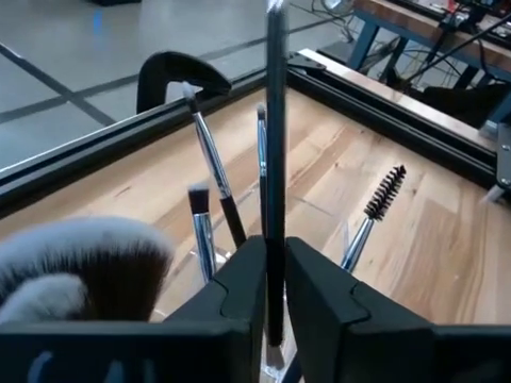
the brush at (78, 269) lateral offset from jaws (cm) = left by 5.4
